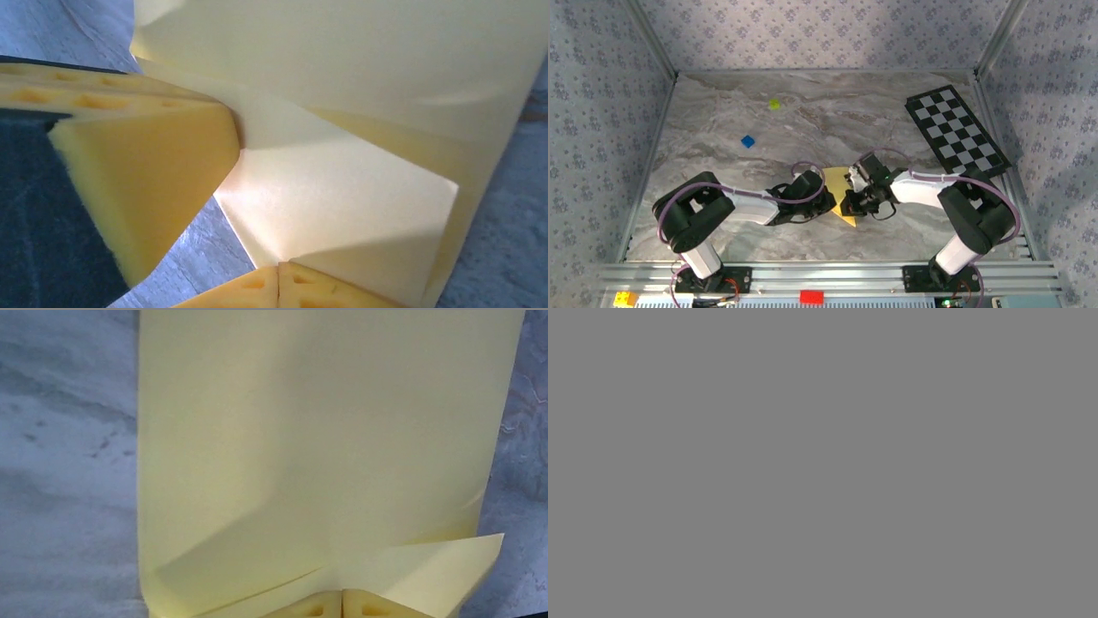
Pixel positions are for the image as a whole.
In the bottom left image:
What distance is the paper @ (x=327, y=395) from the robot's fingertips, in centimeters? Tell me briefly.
Right now, the paper @ (x=327, y=395) is 4.9 cm from the gripper tips.
